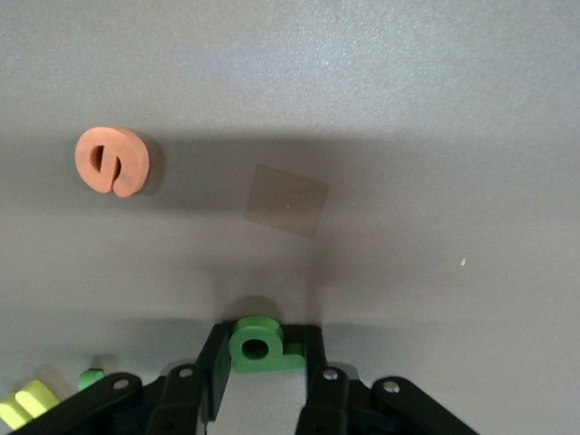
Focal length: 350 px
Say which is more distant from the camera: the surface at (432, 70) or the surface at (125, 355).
The surface at (125, 355)
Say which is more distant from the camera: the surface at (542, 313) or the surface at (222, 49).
The surface at (542, 313)
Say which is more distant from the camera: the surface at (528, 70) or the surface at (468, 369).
The surface at (468, 369)
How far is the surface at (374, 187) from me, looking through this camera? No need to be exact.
14 centimetres
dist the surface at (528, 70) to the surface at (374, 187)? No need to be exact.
7 centimetres
